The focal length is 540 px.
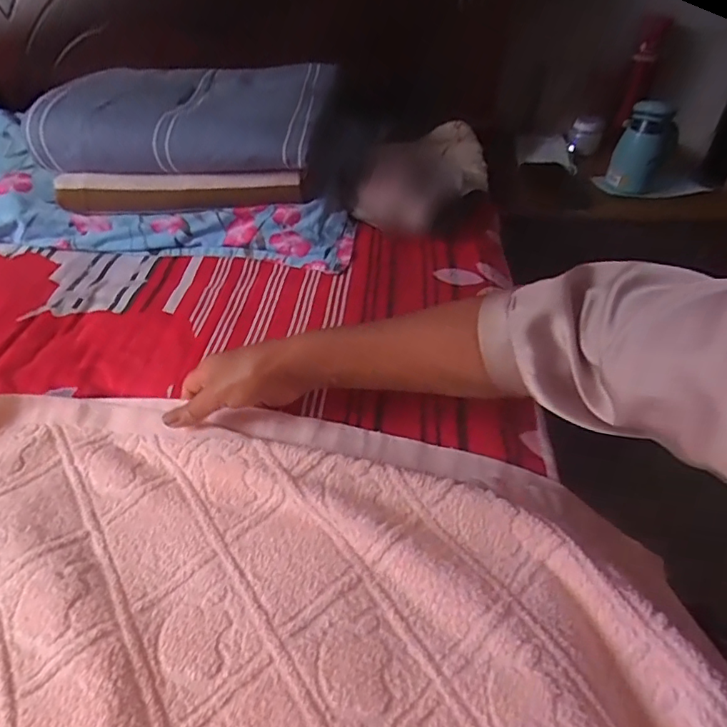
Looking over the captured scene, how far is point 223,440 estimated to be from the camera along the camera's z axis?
1.470 feet

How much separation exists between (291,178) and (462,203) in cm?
29.6

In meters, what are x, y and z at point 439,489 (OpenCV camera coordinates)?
(0.059, 0.097, 0.414)

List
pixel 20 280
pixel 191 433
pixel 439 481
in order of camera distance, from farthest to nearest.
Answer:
pixel 20 280, pixel 191 433, pixel 439 481

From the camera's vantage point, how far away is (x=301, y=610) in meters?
0.363

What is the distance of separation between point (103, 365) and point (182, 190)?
0.952 feet

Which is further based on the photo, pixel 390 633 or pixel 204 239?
pixel 204 239

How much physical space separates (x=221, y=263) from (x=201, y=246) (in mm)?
36

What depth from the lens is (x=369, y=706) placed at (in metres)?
0.321

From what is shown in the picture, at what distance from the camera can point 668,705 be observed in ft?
1.154

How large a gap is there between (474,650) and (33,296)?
63.3 cm

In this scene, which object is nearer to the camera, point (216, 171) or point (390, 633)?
point (390, 633)

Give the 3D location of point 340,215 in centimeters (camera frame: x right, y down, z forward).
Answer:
(-3.3, -20.8, 75.1)

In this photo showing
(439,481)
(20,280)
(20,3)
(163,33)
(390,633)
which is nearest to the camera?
(390,633)

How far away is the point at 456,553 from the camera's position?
1.304 feet

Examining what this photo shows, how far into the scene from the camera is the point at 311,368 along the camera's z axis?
0.437 meters

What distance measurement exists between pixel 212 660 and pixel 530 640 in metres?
0.206

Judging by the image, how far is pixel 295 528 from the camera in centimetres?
40.8

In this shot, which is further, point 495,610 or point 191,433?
point 191,433

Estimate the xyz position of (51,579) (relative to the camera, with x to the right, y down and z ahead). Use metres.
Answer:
(-0.220, 0.153, 0.378)

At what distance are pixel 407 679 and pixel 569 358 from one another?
9.23 inches

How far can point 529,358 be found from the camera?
37.2 centimetres

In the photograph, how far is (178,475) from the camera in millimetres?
453
